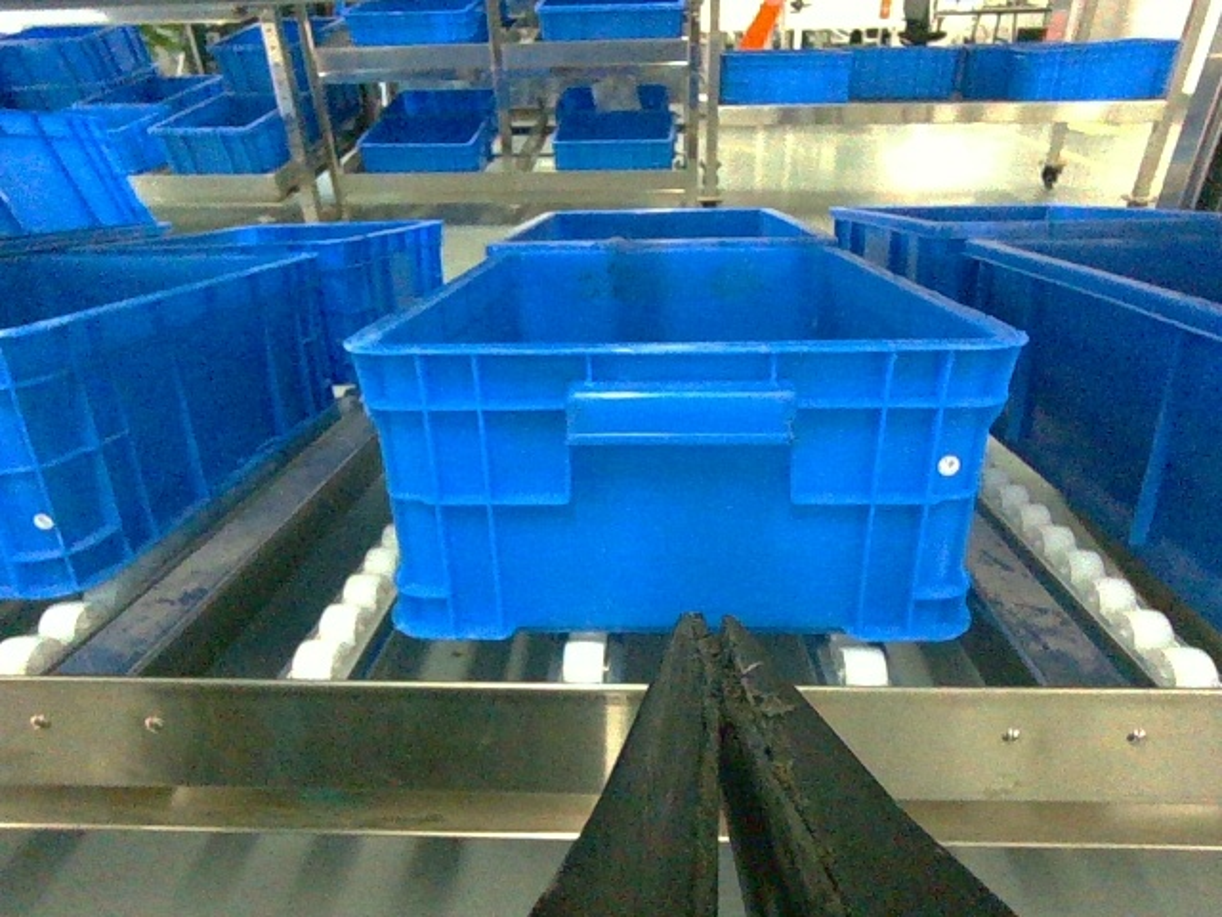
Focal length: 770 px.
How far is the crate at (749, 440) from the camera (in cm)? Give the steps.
True size ≈ 29.0 cm
Endpoints: (380, 439), (983, 442)
Apparent size = √((983 - 380)² + (442 - 439)²) = 603 px
Distance = focal length × true size / apparent size = 770 × 29.0 / 603 = 37.0 cm
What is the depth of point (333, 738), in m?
0.37
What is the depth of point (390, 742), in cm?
36.9
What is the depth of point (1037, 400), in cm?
63.7
